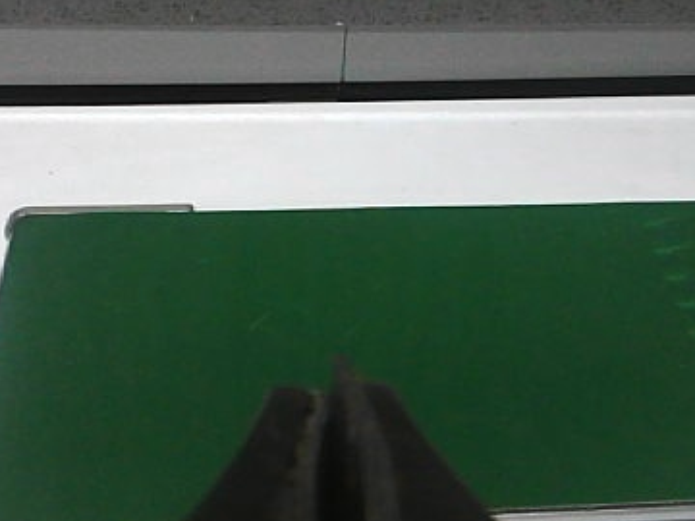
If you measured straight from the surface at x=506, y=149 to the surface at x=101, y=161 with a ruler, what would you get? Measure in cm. approximately 23.6 centimeters
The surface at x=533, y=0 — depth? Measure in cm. approximately 55.1 centimeters
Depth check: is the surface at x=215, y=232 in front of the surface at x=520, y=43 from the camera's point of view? yep
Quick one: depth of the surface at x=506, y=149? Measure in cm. approximately 56.0 centimeters
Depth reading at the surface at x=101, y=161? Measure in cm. approximately 53.6 centimeters
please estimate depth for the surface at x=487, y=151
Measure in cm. approximately 55.8 centimeters
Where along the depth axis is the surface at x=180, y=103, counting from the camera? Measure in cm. approximately 57.8 centimeters
